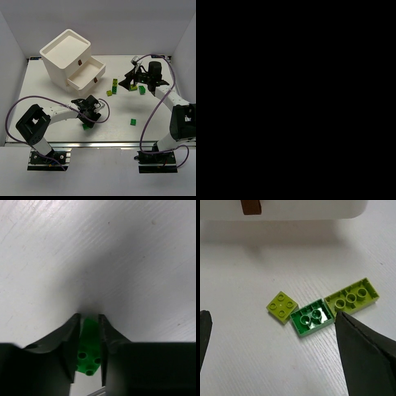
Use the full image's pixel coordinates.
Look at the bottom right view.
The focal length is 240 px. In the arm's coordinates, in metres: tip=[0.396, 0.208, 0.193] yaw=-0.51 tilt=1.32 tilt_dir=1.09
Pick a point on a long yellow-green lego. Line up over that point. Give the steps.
Long yellow-green lego: at (352, 296)
Going straight down, the gripper lands at: (295, 359)
Offset right in the image ≈ 0.079 m
Offset up in the image ≈ 0.078 m
Image right, in the arm's axes = (cos(yaw), sin(yaw)) = (cos(-0.51), sin(-0.51)) = (0.873, -0.488)
Image up, in the arm's axes = (-sin(yaw), cos(yaw)) = (0.488, 0.873)
Move = offset right · image right + offset up · image up = 0.079 · (0.873, -0.488) + 0.078 · (0.488, 0.873) = (0.107, 0.030) m
Target = tip + move = (0.396, 0.208) + (0.107, 0.030) = (0.503, 0.238) m
Length of the move = √(0.107² + 0.030²) = 0.111 m
Lined up before the move (within 0.02 m)? 0.111 ≥ 0.02, so no
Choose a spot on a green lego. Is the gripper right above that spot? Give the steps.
Green lego: at (313, 317)
Going straight down, the gripper lands at: (295, 359)
Offset right in the image ≈ 0.026 m
Offset up in the image ≈ 0.049 m
Image right, in the arm's axes = (cos(yaw), sin(yaw)) = (cos(-0.51), sin(-0.51)) = (0.873, -0.488)
Image up, in the arm's axes = (-sin(yaw), cos(yaw)) = (0.488, 0.873)
Move = offset right · image right + offset up · image up = 0.026 · (0.873, -0.488) + 0.049 · (0.488, 0.873) = (0.047, 0.030) m
Target = tip + move = (0.396, 0.208) + (0.047, 0.030) = (0.443, 0.238) m
Length of the move = √(0.047² + 0.030²) = 0.056 m
Lined up (within 0.02 m)? 0.056 ≥ 0.02, so no
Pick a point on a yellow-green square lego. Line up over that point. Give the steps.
Yellow-green square lego: at (283, 307)
Going straight down, the gripper lands at: (295, 359)
Offset right in the image ≈ -0.014 m
Offset up in the image ≈ 0.066 m
Image right, in the arm's axes = (cos(yaw), sin(yaw)) = (cos(-0.51), sin(-0.51)) = (0.873, -0.488)
Image up, in the arm's axes = (-sin(yaw), cos(yaw)) = (0.488, 0.873)
Move = offset right · image right + offset up · image up = -0.014 · (0.873, -0.488) + 0.066 · (0.488, 0.873) = (0.020, 0.064) m
Target = tip + move = (0.396, 0.208) + (0.020, 0.064) = (0.416, 0.272) m
Length of the move = √(0.020² + 0.064²) = 0.067 m
Lined up before the move (within 0.02 m)? 0.067 ≥ 0.02, so no
